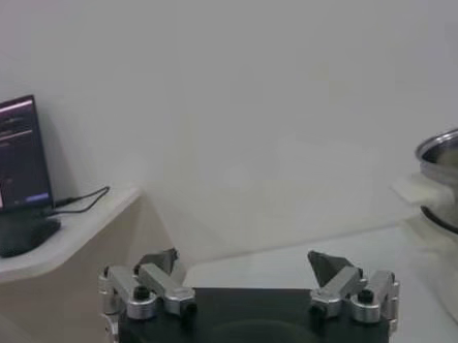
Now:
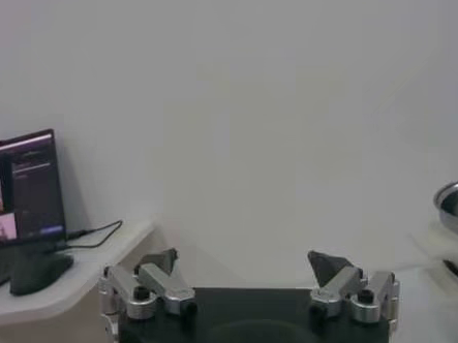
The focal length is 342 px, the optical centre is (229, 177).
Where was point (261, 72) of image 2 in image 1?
[245, 32]
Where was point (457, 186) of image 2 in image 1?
[439, 139]
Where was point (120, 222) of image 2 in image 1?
[107, 188]
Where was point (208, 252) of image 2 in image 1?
[196, 216]
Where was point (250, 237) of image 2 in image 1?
[238, 199]
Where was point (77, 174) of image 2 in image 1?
[60, 141]
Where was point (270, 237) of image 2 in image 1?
[257, 199]
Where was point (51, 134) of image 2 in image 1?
[31, 100]
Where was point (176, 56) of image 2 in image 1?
[157, 16]
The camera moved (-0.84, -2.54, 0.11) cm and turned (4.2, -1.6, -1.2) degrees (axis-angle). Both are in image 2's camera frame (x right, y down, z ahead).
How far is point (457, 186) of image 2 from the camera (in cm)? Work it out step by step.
Same point in image 1: (439, 139)
Lens distortion: small
With the camera's turn undone = (439, 139) rotated by (-4.2, 1.6, 1.2) degrees = (452, 168)
Shift in y = 168 - 186 = -18 px
Pixels from centre = 168 - 177 = -9 px
Depth = (focal length · move down - pixels from centre · move ahead) / shift = (342 · (-2.54) - (-9) · 0.11) / (-18) = (-868.68 - (-0.99)) / (-18) = -867.69 / (-18) = 48.2 cm
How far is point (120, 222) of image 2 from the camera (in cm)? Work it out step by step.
Same point in image 1: (107, 188)
Lens distortion: small
With the camera's turn undone = (107, 188) rotated by (-4.2, 1.6, 1.2) degrees = (117, 211)
Shift in y = 211 - 222 = -11 px
Pixels from centre = 211 - 177 = 34 px
Depth = (focal length · move down - pixels from centre · move ahead) / shift = (342 · (-2.54) - 34 · 0.11) / (-11) = (-868.68 - 3.74) / (-11) = -872.42 / (-11) = 79.3 cm
